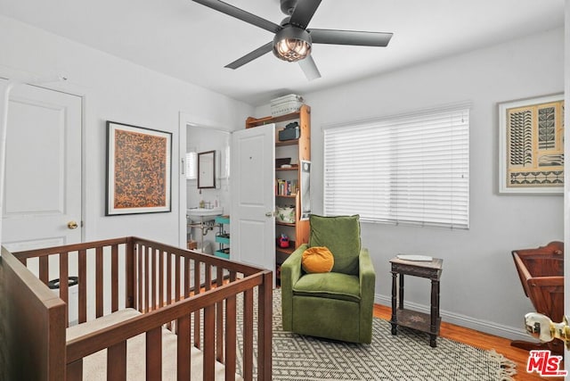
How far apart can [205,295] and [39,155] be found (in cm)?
208

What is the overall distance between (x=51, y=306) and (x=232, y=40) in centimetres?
219

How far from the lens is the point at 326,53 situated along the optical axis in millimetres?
2459

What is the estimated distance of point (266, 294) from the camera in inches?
46.0

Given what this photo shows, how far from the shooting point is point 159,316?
0.83 meters

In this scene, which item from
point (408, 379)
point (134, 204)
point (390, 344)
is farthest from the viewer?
point (134, 204)

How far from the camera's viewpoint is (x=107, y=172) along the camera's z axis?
251 cm

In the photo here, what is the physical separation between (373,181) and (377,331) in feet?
4.73

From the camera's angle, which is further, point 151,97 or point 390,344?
point 151,97

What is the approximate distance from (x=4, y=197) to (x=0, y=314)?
139 centimetres

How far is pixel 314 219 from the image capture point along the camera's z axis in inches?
111

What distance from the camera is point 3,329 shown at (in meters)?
0.99

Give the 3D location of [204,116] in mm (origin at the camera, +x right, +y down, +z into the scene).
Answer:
(-964, -884, 3367)

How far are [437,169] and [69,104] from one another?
3.24 m

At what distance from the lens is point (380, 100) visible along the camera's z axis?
2945mm

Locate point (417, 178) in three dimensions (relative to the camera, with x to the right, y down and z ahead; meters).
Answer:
(1.29, -0.11, 2.74)

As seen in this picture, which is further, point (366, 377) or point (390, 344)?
point (390, 344)

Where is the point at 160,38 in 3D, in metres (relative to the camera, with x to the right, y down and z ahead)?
(-0.99, -1.21, 2.24)

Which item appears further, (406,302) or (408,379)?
(406,302)

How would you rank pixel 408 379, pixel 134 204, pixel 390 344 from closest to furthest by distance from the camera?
pixel 408 379 < pixel 390 344 < pixel 134 204

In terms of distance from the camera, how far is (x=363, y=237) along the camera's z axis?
3098 millimetres

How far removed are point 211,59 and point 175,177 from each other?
1279 millimetres

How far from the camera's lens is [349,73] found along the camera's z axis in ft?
9.50
